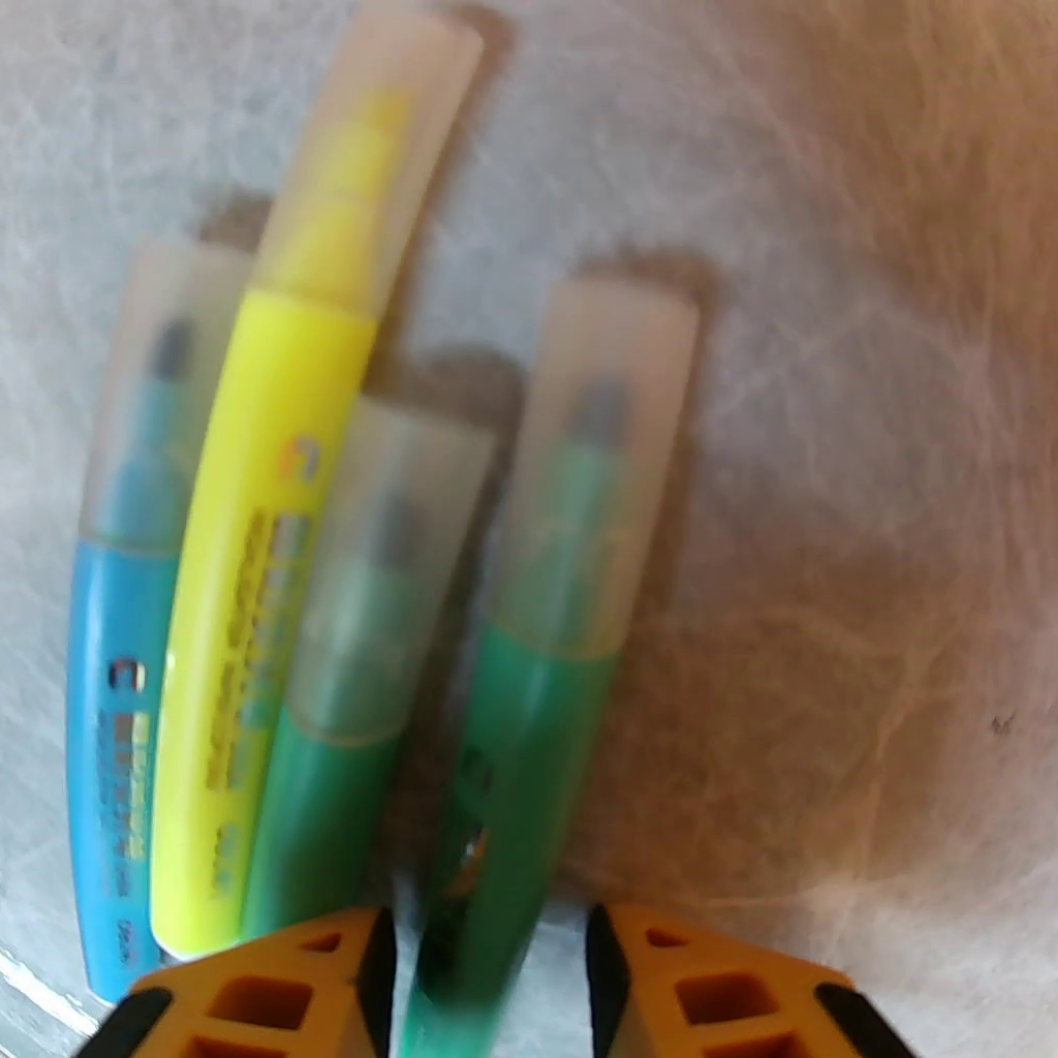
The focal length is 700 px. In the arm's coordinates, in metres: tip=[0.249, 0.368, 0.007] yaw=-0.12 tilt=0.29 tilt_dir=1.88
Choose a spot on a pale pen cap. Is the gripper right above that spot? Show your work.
Pale pen cap: pixel (600, 456)
Spot straight below the gripper: (488, 913)
Offset right in the image ~ 0.012 m
Offset up in the image ~ 0.064 m
Image right, in the arm's axes = (cos(yaw), sin(yaw)) = (cos(-0.12), sin(-0.12)) = (0.993, -0.120)
Image up, in the arm's axes = (-sin(yaw), cos(yaw)) = (0.120, 0.993)
Move = offset right * image right + offset up * image up = 0.012 * (0.993, -0.120) + 0.064 * (0.120, 0.993) = (0.020, 0.062) m
Target = tip + move = (0.249, 0.368) + (0.020, 0.062) = (0.269, 0.430) m
Length of the move = sqrt(0.020**2 + 0.062**2) = 0.065 m
Lined up (within 0.02 m)? 0.065 >= 0.02, so no
